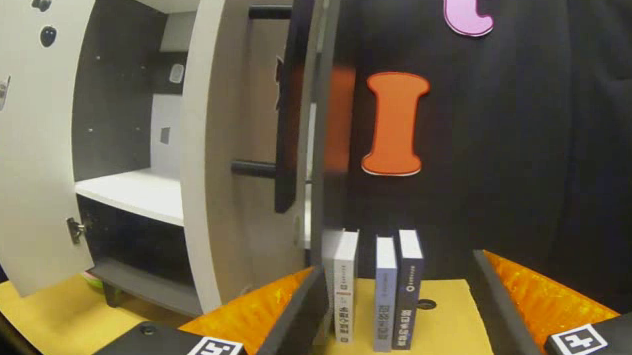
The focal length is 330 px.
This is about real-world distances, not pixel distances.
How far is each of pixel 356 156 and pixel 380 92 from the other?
0.708ft

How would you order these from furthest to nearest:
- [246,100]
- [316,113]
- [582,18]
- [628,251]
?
1. [582,18]
2. [628,251]
3. [316,113]
4. [246,100]

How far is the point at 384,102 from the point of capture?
0.844 metres

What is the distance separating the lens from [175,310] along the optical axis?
53.6cm

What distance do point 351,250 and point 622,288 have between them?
32.27 inches

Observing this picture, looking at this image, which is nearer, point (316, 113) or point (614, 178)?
point (316, 113)

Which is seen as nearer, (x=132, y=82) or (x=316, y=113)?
(x=316, y=113)

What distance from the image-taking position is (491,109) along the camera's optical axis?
31.68 inches

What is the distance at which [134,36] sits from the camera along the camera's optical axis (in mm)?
627

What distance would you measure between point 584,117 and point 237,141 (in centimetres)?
103.0

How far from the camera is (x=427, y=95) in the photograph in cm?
83.0

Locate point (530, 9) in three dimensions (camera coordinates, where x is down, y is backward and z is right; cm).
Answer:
(-60.2, -71.2, 66.9)

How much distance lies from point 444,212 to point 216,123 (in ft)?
2.845

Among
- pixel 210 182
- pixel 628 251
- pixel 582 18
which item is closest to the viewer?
pixel 210 182

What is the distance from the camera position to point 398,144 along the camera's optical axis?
0.866 m

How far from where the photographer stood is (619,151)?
59.7 cm

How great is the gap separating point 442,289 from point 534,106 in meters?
0.704

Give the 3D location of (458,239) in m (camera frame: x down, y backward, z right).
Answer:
(0.233, -0.908, 0.429)

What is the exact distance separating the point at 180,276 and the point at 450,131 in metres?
0.828

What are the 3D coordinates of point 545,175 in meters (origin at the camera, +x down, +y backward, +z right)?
(0.019, -0.806, 0.703)

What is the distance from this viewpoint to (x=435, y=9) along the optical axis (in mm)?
769

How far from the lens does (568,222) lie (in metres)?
0.792

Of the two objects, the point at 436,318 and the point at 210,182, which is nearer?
the point at 210,182
